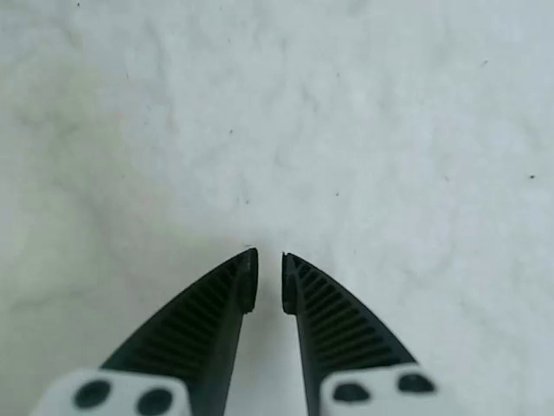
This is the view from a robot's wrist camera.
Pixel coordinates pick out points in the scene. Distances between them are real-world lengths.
Question: Tell me how far it is between pixel x=38, y=39 and pixel x=309, y=213.
Answer: roughly 142 mm

Question: does pixel x=65, y=77 sit further than 260 mm away from the lens
Yes or no?
Answer: no

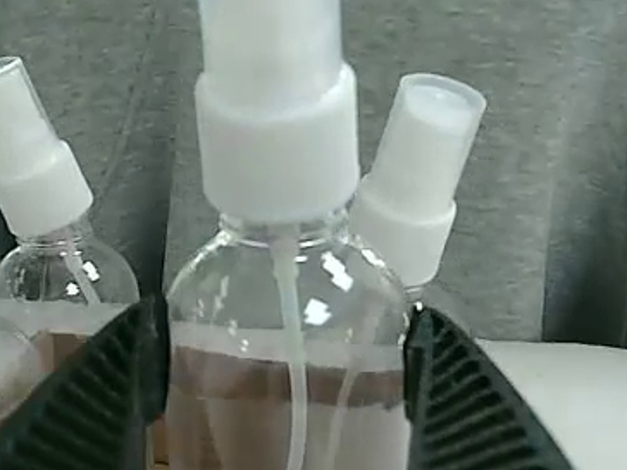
Question: Tell me how far it is between pixel x=12, y=333 and pixel x=185, y=374.
Answer: roughly 65 mm

Question: does pixel x=185, y=374 sit further than 200 mm away from the lens
Yes or no?
Answer: no

